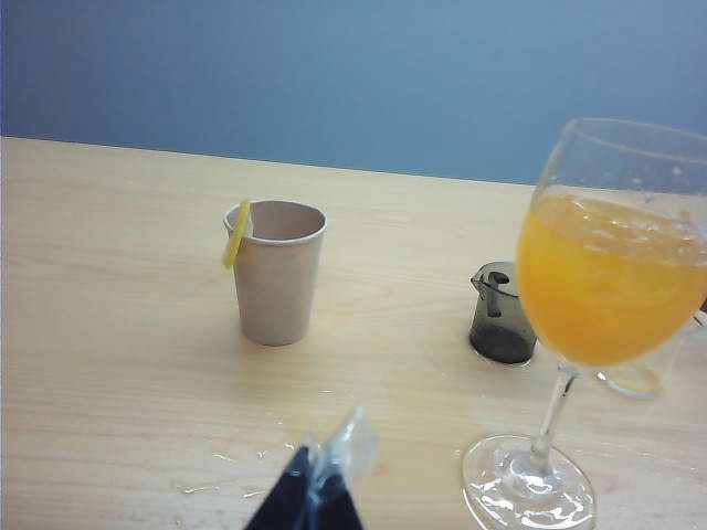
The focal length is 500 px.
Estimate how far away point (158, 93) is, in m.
0.75
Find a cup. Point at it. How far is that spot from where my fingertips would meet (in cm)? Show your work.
Where the fingertips would meet: at (313, 467), depth ≈ 9.5 cm
Cup: at (276, 264), depth ≈ 33.9 cm
Ahead = object depth - fingertip depth = 33.9 - 9.5 = 24.4 cm
Right of the fingertips ≈ -4.9 cm
Down from the fingertips ≈ -3.9 cm
Distance = sqrt(ahead^2 + right^2 + down^2) = sqrt(24.4^2 + (-4.9)^2 + (-3.9)^2) = 25.2 cm
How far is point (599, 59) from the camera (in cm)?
71.8
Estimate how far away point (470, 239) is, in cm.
59.9
